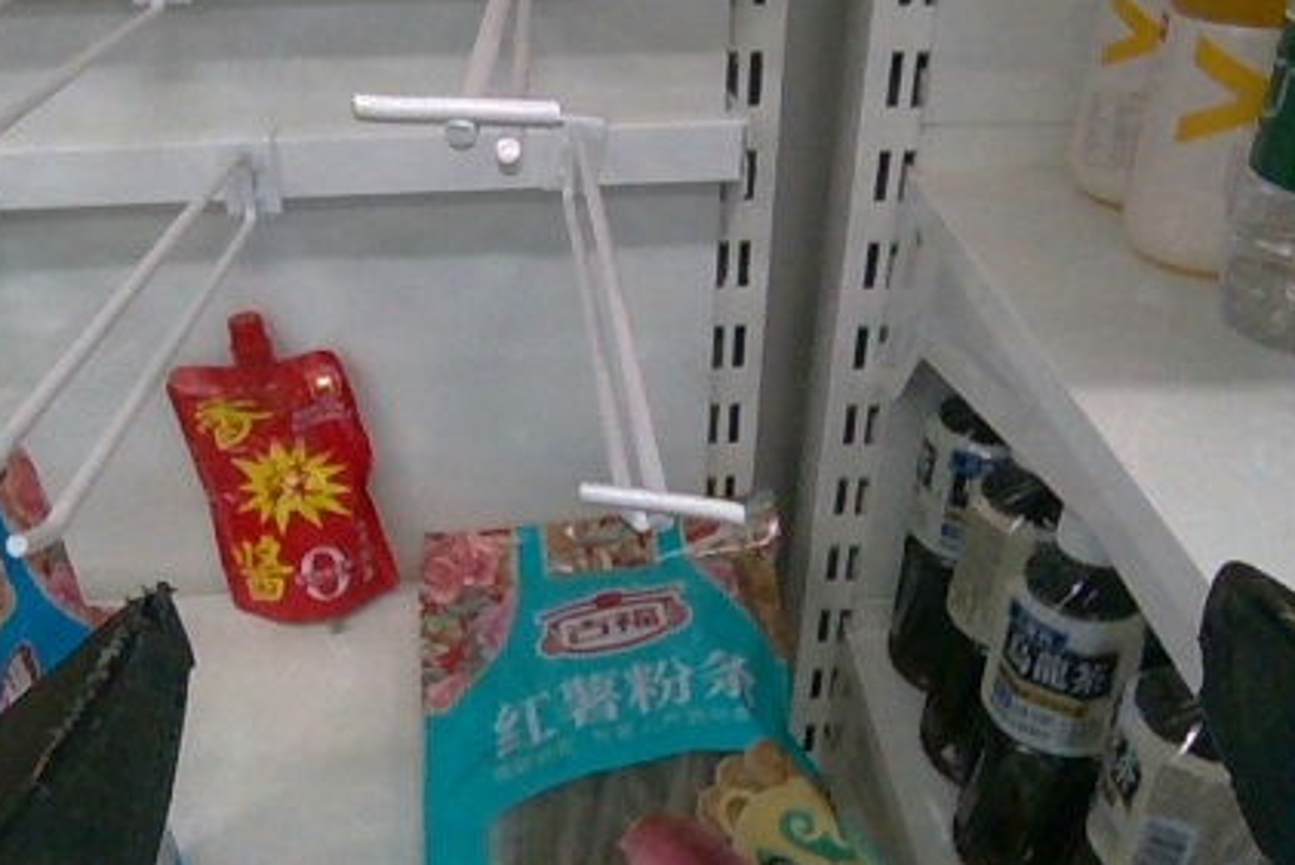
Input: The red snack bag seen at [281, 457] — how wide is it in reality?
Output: approximately 8.9 cm
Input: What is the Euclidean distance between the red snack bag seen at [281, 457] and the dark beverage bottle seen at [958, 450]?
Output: approximately 35.0 cm
